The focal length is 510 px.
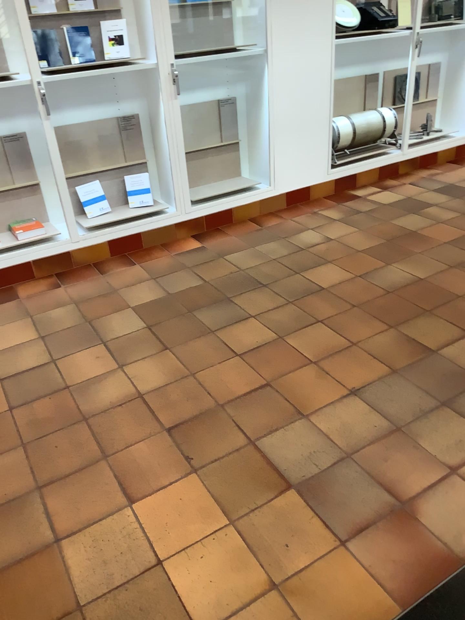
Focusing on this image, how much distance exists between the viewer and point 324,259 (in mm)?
3291

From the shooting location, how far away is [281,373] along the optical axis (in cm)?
230

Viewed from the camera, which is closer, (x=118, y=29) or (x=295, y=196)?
(x=118, y=29)

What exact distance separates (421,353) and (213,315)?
1.07 meters

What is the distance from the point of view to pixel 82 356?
252cm

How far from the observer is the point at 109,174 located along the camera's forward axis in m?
3.64

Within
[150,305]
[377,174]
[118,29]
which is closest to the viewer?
[150,305]

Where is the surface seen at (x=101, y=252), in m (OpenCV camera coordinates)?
(-0.89, -0.35, 3.54)

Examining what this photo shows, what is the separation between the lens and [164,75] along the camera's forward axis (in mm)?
3234

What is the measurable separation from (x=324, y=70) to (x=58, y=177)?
2.14 m

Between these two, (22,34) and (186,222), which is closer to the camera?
(22,34)

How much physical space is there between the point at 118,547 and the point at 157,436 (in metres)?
0.48

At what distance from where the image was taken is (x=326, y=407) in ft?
6.87

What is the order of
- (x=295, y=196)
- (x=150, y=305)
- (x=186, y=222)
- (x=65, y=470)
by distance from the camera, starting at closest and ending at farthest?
1. (x=65, y=470)
2. (x=150, y=305)
3. (x=186, y=222)
4. (x=295, y=196)

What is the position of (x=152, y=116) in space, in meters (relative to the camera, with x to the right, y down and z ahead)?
(-0.52, -1.23, 3.38)

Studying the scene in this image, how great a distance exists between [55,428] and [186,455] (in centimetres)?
57

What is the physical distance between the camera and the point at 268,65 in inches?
141

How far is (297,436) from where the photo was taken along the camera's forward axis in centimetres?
196

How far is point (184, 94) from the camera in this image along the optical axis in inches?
148

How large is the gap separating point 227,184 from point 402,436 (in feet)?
9.04

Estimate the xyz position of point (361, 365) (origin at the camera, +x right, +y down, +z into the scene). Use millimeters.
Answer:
(581, 280, 2311)

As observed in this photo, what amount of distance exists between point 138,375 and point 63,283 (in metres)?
1.17

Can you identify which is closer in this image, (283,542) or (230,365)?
(283,542)
